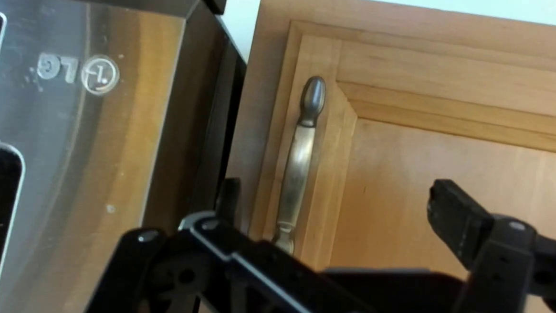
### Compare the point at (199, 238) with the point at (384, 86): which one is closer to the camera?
That's the point at (199, 238).

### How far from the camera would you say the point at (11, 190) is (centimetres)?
15.5 cm, roughly.

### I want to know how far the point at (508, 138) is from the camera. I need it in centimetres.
22.2 cm.

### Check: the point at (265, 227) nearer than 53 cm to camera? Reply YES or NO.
YES

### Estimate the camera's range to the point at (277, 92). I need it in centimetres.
23.2 cm from the camera.

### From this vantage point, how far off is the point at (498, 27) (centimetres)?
The depth is 24.1 cm.

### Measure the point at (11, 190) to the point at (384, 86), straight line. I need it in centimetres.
20.7 cm

